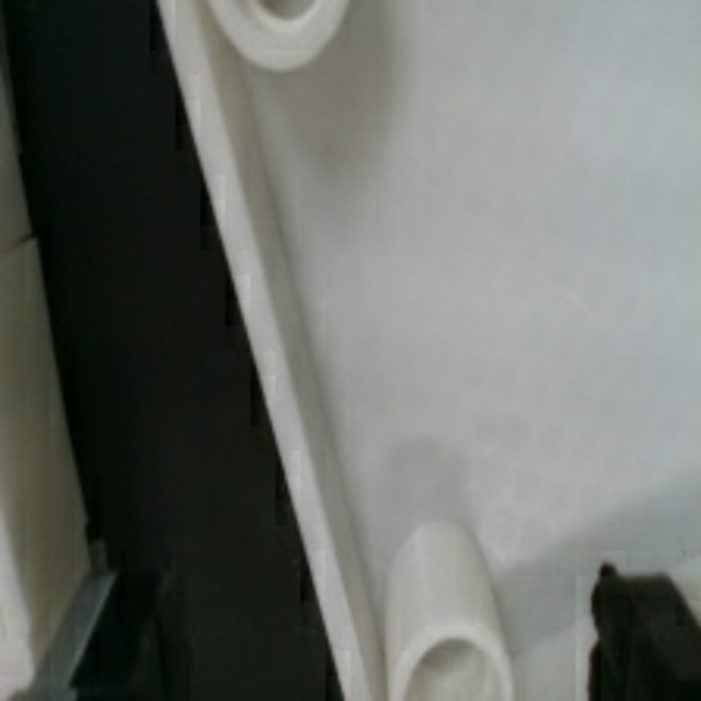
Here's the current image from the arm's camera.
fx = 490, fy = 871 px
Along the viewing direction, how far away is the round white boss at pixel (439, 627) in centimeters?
12.3 centimeters

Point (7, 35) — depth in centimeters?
12.3 centimeters

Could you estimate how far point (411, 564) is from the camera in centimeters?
13.9 centimeters

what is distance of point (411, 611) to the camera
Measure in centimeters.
12.9 centimeters

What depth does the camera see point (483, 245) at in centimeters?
13.3 centimeters

